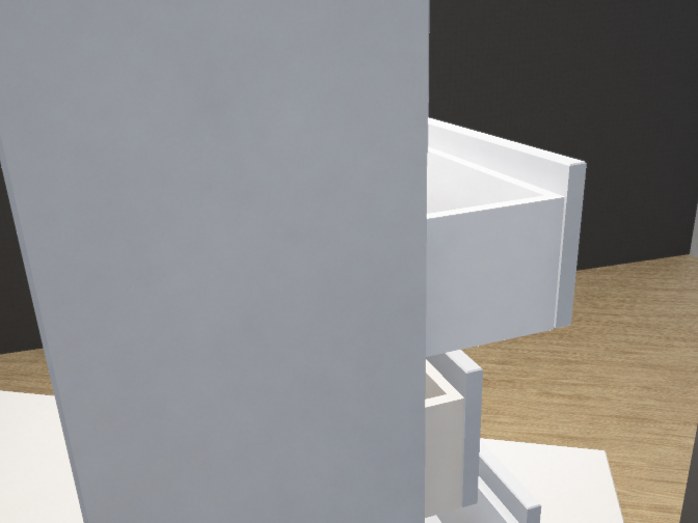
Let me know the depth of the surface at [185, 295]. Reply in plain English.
The depth at the surface at [185, 295] is 320 millimetres.
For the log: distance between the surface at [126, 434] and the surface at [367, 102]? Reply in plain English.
The vector from the surface at [126, 434] to the surface at [367, 102] has a length of 209 millimetres.
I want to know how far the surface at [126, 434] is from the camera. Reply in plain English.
The depth at the surface at [126, 434] is 333 millimetres.
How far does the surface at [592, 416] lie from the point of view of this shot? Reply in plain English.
In camera coordinates, the surface at [592, 416] has a depth of 2577 millimetres.
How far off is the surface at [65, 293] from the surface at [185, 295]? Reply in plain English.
Taking depth into account, the surface at [185, 295] and the surface at [65, 293] are 56 millimetres apart.
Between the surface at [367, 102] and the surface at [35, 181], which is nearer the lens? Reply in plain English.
The nearer to the camera, of the surface at [35, 181] and the surface at [367, 102], is the surface at [35, 181].
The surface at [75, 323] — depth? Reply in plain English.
Relative to the camera, the surface at [75, 323] sits at a depth of 305 millimetres.
